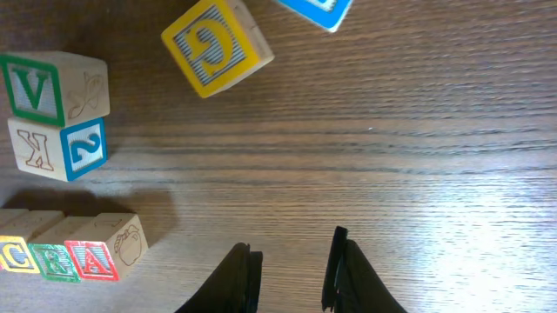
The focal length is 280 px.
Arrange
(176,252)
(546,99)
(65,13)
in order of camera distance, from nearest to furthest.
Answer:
(546,99), (65,13), (176,252)

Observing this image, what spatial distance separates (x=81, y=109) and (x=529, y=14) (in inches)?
8.09

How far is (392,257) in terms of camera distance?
164 millimetres

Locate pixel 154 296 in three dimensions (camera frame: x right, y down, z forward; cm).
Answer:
(-9.4, 10.8, 21.6)

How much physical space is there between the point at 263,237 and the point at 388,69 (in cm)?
11.9

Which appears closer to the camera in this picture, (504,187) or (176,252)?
(504,187)

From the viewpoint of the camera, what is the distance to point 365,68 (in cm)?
13.0

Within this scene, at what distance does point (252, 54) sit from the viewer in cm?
10.8

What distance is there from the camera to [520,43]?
0.12m

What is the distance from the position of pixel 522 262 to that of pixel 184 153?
0.20m

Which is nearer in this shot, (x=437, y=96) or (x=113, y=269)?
(x=437, y=96)

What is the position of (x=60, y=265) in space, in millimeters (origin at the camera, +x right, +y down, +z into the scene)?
(-136, 69, 176)

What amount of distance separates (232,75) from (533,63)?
0.13 metres

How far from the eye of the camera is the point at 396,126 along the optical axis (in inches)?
5.39

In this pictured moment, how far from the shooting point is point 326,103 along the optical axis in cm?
13.9

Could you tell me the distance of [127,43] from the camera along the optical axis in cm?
14.7

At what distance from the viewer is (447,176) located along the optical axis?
141mm

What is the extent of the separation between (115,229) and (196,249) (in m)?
0.05

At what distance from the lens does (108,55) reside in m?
0.15

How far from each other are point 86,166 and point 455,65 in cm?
19.7

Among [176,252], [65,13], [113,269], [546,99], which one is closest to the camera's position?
[546,99]

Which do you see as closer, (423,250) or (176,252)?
(423,250)

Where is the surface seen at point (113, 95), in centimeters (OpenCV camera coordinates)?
(-9.2, -3.5, 16.0)
